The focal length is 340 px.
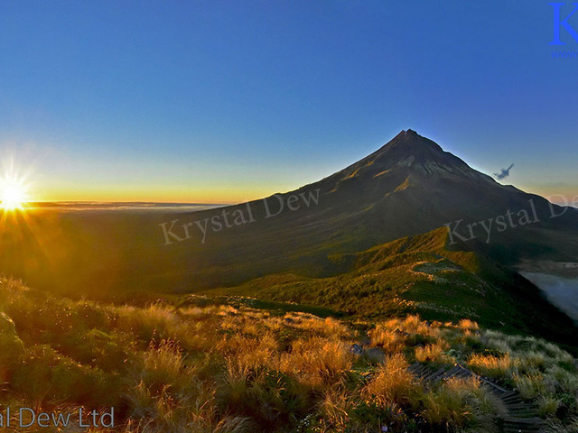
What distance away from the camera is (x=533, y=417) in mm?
5792

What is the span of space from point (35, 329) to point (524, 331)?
114 ft

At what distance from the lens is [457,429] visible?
4.81 m

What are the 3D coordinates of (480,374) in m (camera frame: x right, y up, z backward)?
(4.05, -3.44, -7.89)

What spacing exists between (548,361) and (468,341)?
3.67 m

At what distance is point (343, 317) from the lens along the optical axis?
30.7 metres

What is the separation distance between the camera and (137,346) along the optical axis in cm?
616

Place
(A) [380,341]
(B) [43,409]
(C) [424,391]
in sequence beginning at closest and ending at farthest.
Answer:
(B) [43,409]
(C) [424,391]
(A) [380,341]

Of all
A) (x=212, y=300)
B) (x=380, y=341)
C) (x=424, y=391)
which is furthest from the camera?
(x=212, y=300)

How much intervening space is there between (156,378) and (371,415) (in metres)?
3.07

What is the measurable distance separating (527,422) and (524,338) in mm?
14749

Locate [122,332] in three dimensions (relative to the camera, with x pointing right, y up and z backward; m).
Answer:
(-3.50, -2.43, -6.57)

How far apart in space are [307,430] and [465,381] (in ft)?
11.8

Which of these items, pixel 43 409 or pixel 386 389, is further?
pixel 386 389

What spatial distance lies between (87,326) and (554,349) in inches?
678

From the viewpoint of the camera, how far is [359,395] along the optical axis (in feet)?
17.6

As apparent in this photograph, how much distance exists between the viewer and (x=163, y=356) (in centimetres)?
516

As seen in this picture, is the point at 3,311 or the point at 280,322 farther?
the point at 280,322

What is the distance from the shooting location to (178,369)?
197 inches

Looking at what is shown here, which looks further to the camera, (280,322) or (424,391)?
(280,322)

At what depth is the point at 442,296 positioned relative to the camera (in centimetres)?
3444

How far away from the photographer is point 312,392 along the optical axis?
5.49m

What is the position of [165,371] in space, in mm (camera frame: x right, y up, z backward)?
(-1901, -2365, -4885)
